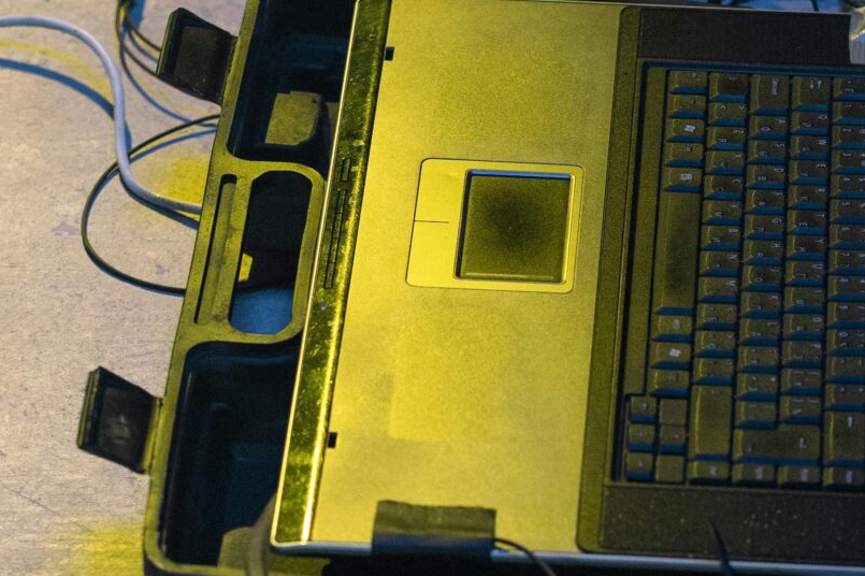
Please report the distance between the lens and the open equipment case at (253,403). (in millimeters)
1517
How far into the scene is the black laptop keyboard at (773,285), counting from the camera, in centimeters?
150.8
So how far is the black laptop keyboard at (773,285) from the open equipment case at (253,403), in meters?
0.238
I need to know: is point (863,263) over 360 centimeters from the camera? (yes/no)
no
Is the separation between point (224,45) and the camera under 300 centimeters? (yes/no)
yes
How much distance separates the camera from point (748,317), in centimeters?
149.5
